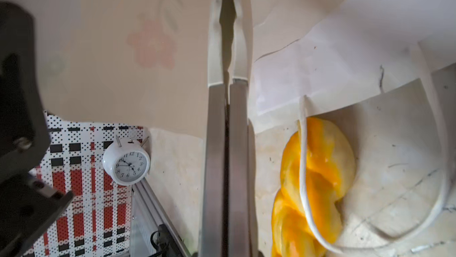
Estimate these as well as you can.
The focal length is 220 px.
(1) Answer false or true: the orange-striped croissant is to the right of the white clock.
Solution: True.
(2) Flicking between left and right images of a stereo camera here, which would appear to jump less: the white clock or the orange-striped croissant?
Solution: The white clock.
(3) Of the statements the orange-striped croissant is nearer or the white clock is nearer, regarding closeness to the lens, which one is an error?
Solution: The white clock is nearer.
(4) Swiping on a touchscreen showing this image from the white clock straight over to the orange-striped croissant, would the swipe go right or left?
Solution: Right.
